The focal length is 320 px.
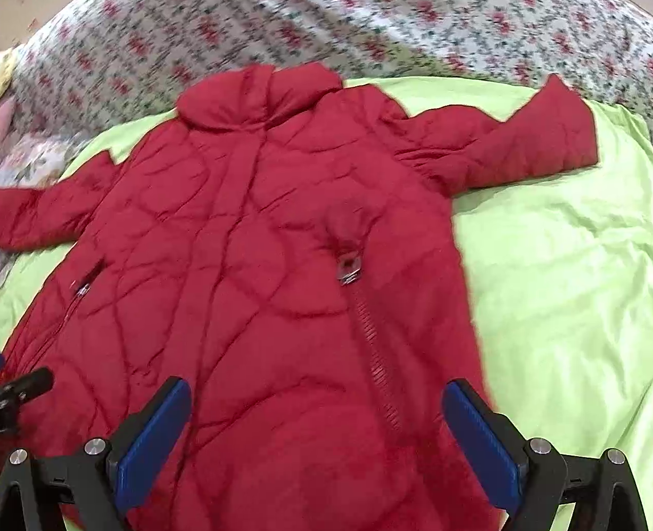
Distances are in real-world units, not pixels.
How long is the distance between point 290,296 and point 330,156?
0.605 ft

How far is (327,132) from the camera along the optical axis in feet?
1.217

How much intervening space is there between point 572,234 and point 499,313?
5.64 inches

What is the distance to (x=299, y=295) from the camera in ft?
0.784

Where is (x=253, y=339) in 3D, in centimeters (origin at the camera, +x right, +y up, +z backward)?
(-5.3, -5.3, -22.0)

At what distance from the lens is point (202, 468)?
15.9 centimetres

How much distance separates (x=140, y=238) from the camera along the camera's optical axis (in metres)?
0.311

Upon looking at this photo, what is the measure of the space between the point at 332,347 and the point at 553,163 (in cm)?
33.2

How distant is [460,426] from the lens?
3.53 inches

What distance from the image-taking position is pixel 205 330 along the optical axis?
233mm

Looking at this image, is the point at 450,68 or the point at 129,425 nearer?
the point at 129,425

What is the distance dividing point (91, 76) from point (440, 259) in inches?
28.98

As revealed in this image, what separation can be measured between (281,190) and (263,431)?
24.1 centimetres

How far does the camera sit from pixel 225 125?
0.423 metres

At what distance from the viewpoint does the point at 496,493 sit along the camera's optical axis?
0.059 m

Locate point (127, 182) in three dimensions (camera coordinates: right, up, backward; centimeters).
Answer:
(-28.2, 12.4, -37.6)

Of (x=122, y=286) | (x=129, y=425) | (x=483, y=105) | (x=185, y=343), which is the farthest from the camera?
(x=483, y=105)

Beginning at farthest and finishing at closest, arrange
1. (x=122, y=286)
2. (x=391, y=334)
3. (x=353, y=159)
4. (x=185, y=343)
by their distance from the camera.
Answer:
(x=353, y=159), (x=122, y=286), (x=185, y=343), (x=391, y=334)

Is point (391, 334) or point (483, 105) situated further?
point (483, 105)

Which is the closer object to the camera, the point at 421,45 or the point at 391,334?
the point at 391,334

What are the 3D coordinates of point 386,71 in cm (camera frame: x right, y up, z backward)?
(11.1, 35.4, -48.7)

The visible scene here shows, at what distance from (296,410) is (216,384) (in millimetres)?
65

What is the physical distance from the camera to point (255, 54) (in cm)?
46.3
